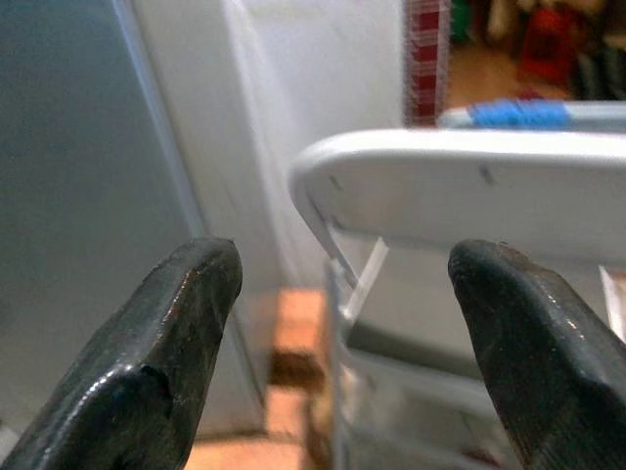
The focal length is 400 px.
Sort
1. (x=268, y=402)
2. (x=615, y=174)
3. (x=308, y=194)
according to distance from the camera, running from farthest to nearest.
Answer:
(x=268, y=402), (x=308, y=194), (x=615, y=174)

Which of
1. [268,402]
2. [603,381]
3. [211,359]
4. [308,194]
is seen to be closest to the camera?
[603,381]

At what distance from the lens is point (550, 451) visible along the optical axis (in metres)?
0.065

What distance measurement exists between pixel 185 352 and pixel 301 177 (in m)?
0.367

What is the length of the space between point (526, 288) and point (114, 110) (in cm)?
42.2

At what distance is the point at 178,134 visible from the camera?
0.435m

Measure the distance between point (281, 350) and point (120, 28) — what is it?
2.193 ft

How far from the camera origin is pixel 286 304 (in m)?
0.949

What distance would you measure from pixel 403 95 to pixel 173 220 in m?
0.521

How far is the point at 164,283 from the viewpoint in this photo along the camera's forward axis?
71 millimetres

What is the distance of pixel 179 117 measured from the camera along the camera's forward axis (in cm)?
44.3

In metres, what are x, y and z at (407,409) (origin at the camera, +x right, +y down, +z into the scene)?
(0.205, 0.385, 0.845)

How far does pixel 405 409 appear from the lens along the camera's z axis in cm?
84.7

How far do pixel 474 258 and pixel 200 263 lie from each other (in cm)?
6.0

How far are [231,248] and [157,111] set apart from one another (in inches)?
14.21

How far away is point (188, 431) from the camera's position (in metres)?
0.072

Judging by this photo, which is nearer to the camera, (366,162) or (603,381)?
(603,381)

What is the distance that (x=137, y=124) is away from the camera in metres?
0.402

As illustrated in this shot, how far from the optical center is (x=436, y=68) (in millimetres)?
706

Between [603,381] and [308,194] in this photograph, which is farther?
[308,194]

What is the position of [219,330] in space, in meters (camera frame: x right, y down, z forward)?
(-0.021, 0.023, 0.089)

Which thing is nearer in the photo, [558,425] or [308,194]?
[558,425]

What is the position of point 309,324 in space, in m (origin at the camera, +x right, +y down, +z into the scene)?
(-0.006, 0.218, 0.916)
